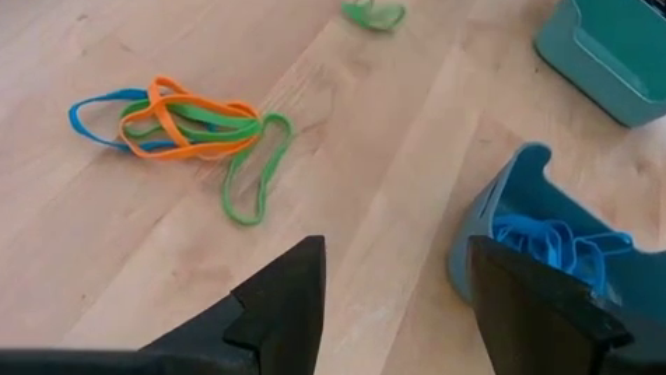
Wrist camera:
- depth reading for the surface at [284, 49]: 31.9 cm
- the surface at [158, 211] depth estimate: 24.1 cm
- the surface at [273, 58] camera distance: 31.3 cm
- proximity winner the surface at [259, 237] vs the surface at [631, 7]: the surface at [259, 237]
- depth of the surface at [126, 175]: 24.4 cm
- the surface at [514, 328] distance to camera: 8.2 cm
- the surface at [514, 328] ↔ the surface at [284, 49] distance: 27.6 cm
